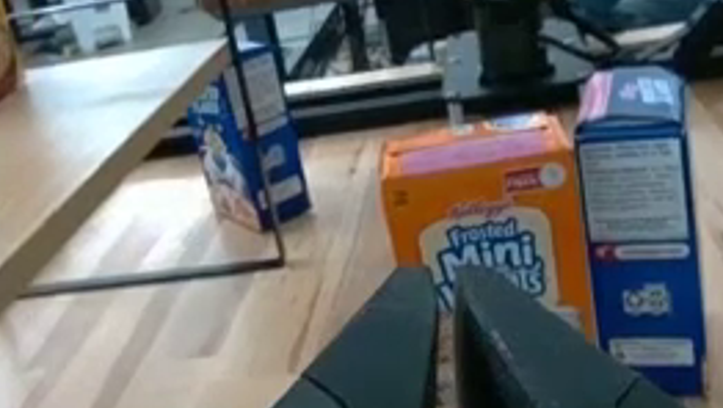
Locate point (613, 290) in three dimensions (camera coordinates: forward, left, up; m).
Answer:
(0.361, -0.101, -0.035)

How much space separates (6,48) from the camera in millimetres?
479

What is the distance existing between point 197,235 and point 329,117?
0.655 feet

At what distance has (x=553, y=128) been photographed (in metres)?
0.343

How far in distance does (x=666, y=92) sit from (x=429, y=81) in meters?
0.468

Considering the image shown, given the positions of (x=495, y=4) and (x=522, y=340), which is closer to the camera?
(x=522, y=340)

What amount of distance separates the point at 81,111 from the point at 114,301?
184mm

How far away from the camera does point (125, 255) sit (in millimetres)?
630

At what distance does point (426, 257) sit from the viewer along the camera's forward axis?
13.75 inches

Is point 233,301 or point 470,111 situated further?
point 470,111

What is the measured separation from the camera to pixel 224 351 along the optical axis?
0.486m

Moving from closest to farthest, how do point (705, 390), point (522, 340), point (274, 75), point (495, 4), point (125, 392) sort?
point (522, 340) → point (705, 390) → point (125, 392) → point (274, 75) → point (495, 4)

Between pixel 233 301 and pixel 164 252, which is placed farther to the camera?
pixel 164 252

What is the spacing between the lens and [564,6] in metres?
0.745

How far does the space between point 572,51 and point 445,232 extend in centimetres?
46.9

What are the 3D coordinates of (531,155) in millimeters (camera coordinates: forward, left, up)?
(331, -63, 18)

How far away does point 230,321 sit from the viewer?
0.514m

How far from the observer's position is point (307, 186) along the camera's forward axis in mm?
689

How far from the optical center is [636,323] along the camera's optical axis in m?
0.366

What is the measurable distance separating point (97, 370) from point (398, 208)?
0.773 feet

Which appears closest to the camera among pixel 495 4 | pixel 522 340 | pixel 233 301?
pixel 522 340

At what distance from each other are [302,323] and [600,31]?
0.432 m

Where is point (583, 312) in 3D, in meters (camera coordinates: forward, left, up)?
(0.358, -0.088, -0.043)
